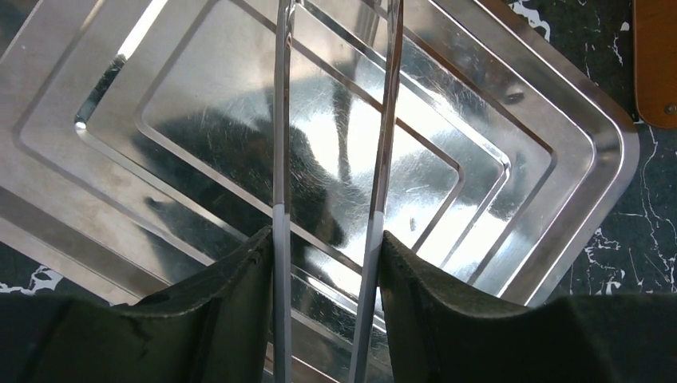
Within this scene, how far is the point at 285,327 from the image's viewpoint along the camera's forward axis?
0.12 meters

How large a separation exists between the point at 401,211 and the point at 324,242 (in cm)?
5.0

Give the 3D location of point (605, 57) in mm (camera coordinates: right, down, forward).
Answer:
(171, -86, 214)

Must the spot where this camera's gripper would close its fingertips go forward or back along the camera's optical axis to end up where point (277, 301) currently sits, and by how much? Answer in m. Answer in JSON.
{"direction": "back", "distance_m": 0.024}

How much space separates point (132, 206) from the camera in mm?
190

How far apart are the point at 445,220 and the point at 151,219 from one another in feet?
0.56

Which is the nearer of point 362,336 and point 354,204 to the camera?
point 362,336

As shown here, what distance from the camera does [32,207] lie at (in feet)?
0.60

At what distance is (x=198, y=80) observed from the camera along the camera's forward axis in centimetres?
18.7

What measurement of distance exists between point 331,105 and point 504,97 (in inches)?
4.15

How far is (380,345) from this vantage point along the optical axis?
0.21 metres

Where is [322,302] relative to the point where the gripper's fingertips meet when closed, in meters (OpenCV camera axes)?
(-0.003, 0.047, 0.059)

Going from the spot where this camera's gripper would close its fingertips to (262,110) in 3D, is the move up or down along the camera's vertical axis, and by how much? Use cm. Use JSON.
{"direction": "up", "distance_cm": 6.5}

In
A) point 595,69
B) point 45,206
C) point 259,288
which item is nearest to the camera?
point 259,288

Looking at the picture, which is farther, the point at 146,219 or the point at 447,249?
the point at 447,249

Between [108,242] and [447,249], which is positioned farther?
[447,249]

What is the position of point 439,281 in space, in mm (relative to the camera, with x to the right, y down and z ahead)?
(28, 22, 89)

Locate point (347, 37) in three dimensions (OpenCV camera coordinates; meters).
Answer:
(0.009, -0.089, 0.193)

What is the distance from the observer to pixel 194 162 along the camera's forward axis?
0.627 ft

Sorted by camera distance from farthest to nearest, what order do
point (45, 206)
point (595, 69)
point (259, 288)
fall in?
point (595, 69)
point (45, 206)
point (259, 288)

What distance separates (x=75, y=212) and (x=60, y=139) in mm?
40

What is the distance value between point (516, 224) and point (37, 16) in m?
0.29

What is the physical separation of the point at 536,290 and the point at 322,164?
156 mm

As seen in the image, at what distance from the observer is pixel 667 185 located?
0.753 ft

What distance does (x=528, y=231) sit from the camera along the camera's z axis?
22.0 cm

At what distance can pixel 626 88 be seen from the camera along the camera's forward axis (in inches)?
8.54

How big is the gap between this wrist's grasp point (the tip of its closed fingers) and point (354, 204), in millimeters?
59
